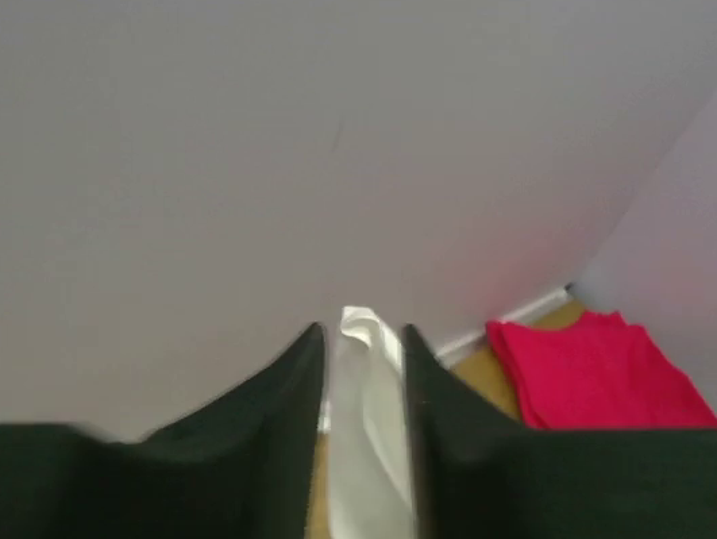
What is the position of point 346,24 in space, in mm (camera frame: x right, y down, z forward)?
(-6, -114, 245)

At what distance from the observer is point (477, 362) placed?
612 millimetres

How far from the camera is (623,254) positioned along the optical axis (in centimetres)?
76.0

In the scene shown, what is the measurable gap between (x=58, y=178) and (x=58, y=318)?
0.088 meters

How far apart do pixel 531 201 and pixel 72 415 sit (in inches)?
16.73

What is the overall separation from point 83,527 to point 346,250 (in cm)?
35.2

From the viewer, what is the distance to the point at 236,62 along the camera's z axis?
0.747ft

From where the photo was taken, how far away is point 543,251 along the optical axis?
2.120 ft

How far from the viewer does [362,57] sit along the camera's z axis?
10.43 inches

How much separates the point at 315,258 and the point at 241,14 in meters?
0.186

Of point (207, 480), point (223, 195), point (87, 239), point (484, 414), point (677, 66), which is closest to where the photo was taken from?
point (207, 480)

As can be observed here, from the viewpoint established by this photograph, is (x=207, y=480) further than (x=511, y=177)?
No

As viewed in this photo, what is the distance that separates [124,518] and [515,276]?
0.639 m

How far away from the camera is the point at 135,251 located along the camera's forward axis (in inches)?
10.72

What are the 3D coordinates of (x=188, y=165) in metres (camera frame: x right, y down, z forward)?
(-0.080, -0.049, 0.252)

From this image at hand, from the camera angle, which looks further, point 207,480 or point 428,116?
point 428,116

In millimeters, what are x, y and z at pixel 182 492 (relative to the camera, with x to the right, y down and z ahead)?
(-16, 20, 48)

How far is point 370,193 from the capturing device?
35.4cm

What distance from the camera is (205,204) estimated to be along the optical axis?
277mm

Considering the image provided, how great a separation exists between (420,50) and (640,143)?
0.414m

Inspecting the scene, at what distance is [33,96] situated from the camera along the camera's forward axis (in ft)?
0.628

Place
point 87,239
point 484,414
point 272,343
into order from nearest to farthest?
point 484,414 < point 87,239 < point 272,343

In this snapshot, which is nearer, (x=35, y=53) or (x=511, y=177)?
(x=35, y=53)
